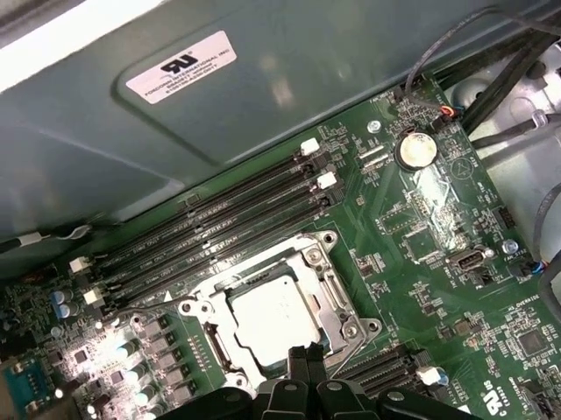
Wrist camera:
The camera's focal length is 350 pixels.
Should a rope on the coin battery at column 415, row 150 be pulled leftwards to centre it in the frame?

yes

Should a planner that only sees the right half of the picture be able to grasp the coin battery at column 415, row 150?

yes

